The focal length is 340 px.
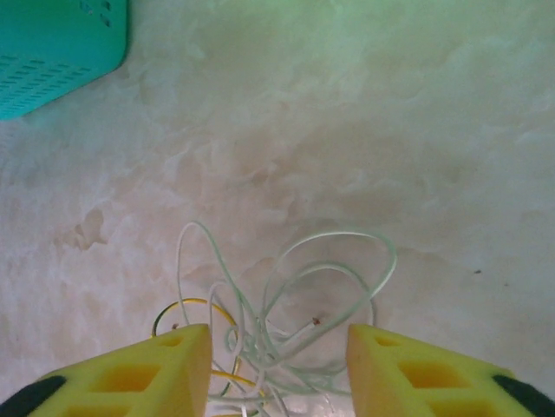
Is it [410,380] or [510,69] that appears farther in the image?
[510,69]

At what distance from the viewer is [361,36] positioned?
133 mm

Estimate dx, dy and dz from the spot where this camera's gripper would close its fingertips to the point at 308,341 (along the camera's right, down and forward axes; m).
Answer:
(0.012, 0.017, 0.045)

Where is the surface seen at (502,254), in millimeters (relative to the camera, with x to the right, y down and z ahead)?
(69, 13, 104)

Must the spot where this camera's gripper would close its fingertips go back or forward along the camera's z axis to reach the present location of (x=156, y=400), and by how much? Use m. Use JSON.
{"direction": "back", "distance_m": 0.036}

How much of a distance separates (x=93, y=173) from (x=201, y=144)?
110 millimetres

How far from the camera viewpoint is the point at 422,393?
2.31 inches

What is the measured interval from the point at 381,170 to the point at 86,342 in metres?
0.232

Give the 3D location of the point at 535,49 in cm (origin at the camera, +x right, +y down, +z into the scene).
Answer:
(7.8, -4.9, 10.2)

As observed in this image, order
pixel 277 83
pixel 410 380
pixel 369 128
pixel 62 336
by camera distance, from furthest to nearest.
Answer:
1. pixel 62 336
2. pixel 277 83
3. pixel 369 128
4. pixel 410 380

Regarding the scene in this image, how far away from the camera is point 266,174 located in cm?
15.5

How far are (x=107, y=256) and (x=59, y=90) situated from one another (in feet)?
0.426

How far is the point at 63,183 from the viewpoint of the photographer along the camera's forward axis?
265mm

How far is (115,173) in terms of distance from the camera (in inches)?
8.85

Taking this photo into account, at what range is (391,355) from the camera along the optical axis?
0.072 meters

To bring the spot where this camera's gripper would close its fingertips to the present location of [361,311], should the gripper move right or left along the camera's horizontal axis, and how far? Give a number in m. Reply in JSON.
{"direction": "right", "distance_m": 0.031}

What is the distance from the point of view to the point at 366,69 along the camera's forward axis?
0.131 meters

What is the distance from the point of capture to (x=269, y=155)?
15.5 cm

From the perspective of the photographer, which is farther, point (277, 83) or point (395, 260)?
point (277, 83)

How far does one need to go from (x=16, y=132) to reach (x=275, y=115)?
30.3cm

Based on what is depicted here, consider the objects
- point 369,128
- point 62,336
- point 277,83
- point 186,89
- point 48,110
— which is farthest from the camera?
point 48,110

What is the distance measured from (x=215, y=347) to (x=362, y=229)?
0.096 m

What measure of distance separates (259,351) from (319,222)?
6.5 cm

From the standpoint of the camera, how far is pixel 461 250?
0.110 metres

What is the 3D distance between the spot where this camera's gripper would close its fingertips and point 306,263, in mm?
52

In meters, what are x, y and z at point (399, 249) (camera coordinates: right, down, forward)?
(0.043, 0.013, 0.121)
